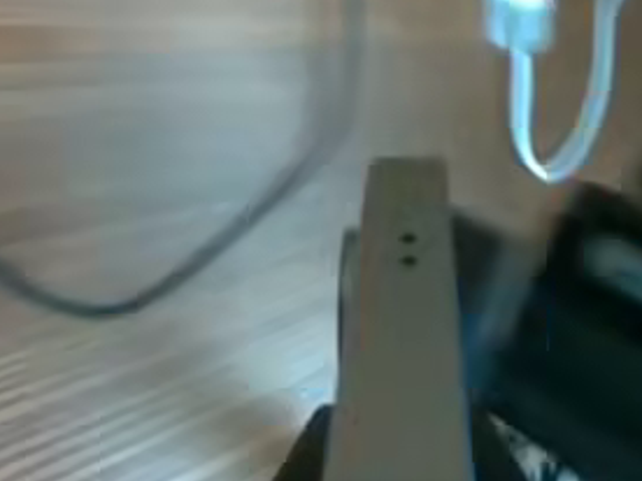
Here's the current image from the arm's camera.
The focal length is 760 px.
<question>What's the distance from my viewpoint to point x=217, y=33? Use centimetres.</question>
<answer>38.0 centimetres.</answer>
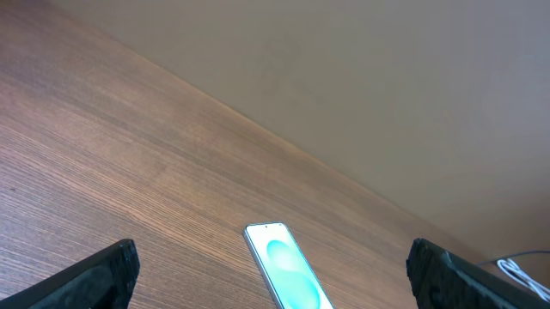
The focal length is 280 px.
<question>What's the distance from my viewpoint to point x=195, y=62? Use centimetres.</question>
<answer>57.3 centimetres.</answer>
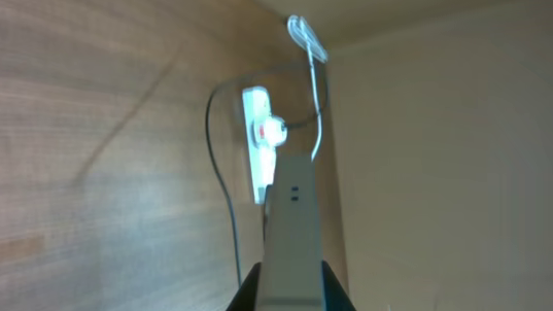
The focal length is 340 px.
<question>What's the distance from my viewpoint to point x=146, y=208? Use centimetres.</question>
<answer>40.4 centimetres.</answer>
